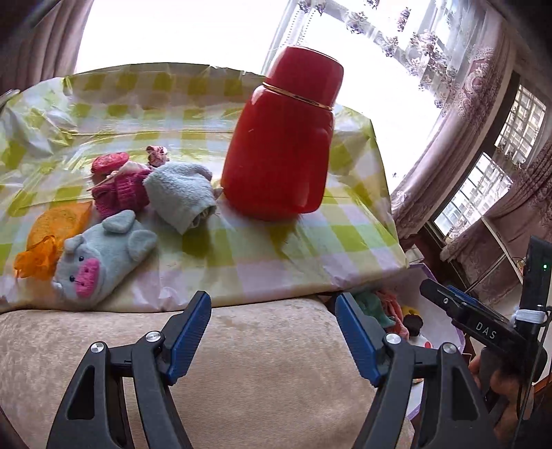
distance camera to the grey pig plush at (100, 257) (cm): 14.8
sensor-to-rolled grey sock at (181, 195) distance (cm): 20.3
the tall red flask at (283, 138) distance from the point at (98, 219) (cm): 25.0
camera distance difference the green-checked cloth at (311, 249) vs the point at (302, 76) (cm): 10.6
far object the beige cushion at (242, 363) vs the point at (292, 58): point at (292, 58)
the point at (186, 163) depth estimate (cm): 24.3
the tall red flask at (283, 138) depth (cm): 21.3
